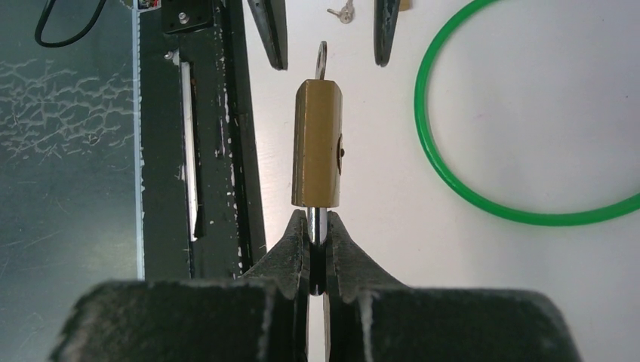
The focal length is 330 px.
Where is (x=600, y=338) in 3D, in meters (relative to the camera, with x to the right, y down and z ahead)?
(0.259, 0.146, 0.300)

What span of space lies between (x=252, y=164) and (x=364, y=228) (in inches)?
5.96

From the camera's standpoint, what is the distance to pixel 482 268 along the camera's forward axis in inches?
12.87

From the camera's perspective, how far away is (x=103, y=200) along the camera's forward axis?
403mm

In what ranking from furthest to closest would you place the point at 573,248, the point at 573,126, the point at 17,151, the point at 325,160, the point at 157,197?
the point at 17,151 → the point at 157,197 → the point at 573,126 → the point at 573,248 → the point at 325,160

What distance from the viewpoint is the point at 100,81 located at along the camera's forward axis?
437 millimetres

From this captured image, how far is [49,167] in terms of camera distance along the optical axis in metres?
0.424

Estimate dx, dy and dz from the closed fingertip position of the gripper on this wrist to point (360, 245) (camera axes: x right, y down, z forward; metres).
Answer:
(0.042, 0.052, 0.200)

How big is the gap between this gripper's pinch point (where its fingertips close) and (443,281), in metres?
0.236

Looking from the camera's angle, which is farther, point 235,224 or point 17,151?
point 17,151

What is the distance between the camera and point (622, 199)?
32.0 centimetres

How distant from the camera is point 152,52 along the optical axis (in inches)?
17.03

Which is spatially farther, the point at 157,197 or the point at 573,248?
the point at 157,197

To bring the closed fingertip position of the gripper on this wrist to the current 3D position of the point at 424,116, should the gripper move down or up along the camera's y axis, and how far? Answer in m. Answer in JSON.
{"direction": "up", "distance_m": 0.088}

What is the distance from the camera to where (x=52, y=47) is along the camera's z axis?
0.462 meters

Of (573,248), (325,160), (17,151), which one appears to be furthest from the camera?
(17,151)

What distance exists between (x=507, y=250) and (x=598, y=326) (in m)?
0.102

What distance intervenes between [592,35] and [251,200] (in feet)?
1.388

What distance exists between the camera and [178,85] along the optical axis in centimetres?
41.6

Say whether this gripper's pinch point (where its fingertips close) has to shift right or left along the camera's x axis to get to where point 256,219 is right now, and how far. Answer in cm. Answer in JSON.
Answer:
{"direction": "left", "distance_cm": 7.4}

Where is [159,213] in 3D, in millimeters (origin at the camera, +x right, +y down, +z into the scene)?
(-195, 38, 388)

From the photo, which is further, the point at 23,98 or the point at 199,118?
the point at 23,98

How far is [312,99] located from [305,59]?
0.328 metres

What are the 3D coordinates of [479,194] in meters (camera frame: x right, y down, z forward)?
(0.165, 0.014, 0.341)

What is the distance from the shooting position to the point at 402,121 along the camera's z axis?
0.369 m

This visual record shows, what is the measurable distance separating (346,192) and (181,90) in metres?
0.248

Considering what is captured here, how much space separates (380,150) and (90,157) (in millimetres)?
370
